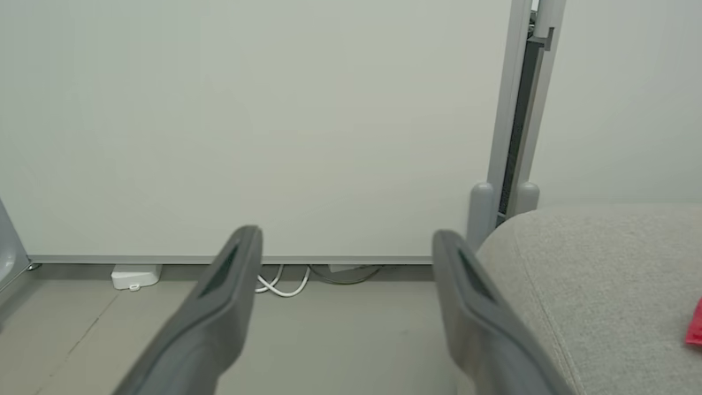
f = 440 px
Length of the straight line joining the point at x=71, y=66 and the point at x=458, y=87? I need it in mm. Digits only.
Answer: 631
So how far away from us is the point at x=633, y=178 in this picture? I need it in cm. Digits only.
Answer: 75.9
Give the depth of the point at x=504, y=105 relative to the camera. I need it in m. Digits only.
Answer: 0.711
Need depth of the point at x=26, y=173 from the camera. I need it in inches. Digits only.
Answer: 31.6
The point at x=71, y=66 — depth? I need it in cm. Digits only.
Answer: 70.6
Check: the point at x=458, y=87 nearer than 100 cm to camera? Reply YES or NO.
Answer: YES
